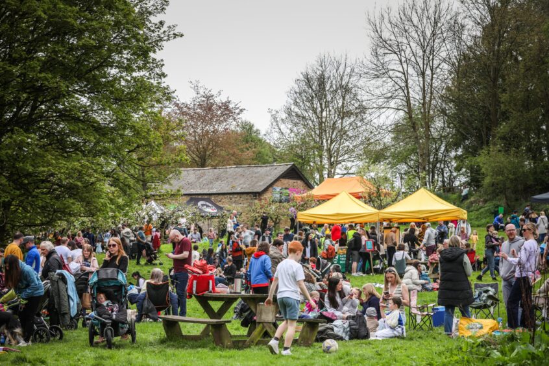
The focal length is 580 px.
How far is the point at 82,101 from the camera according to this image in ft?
61.1

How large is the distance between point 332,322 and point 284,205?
24.8 m

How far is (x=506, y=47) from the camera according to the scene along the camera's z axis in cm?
3469

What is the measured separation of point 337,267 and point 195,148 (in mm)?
43564

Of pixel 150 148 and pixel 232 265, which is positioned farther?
pixel 150 148

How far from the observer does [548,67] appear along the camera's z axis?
31375mm

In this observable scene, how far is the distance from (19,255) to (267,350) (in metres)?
5.90

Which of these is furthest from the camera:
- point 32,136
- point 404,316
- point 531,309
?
point 32,136

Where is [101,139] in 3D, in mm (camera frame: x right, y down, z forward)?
(-5380, -1363, 17922)

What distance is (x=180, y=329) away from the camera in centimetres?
950

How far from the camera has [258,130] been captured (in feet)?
238

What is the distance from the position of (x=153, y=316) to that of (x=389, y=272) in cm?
482

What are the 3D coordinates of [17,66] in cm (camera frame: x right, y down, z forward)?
(-713, -323, 1595)

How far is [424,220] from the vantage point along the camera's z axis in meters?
19.1

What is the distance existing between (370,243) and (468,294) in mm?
9438

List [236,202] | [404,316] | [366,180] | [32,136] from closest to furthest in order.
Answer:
[404,316]
[32,136]
[366,180]
[236,202]

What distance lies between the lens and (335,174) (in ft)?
157

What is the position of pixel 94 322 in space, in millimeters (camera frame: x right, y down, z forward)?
(-2765, 2147, 8844)

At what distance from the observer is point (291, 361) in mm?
7465

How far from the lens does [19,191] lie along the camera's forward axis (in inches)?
630

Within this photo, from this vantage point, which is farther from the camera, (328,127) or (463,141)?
(328,127)

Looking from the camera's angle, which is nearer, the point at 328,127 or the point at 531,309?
the point at 531,309

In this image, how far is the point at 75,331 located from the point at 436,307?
6.81m
